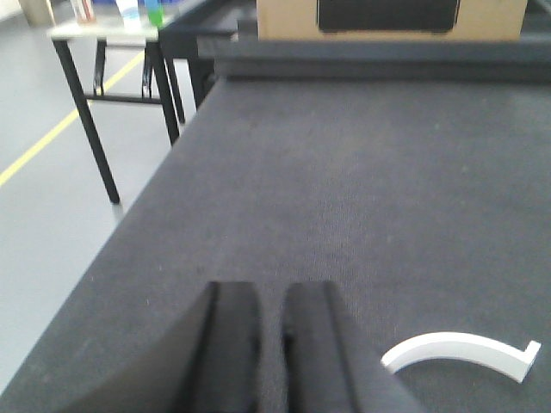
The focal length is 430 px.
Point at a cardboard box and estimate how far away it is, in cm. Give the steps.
Location: (467, 21)
Edges: (258, 20), (522, 20)
Size in the image = 522 − 258 = 264 px
Actual size ≈ 47.3 cm
Depth = focal length × actual size / size in the image = 430 × 47.3 / 264 = 77.0 cm
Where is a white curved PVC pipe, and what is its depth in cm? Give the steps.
Location: (480, 350)
Edges: (389, 350), (534, 360)
Size in the image = √((534 − 389)² + (360 − 350)²) = 145 px
Actual size ≈ 11.2 cm
Depth = focal length × actual size / size in the image = 430 × 11.2 / 145 = 33.2 cm
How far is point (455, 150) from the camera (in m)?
0.621
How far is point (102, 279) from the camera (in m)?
0.461
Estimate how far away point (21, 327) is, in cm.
132.9
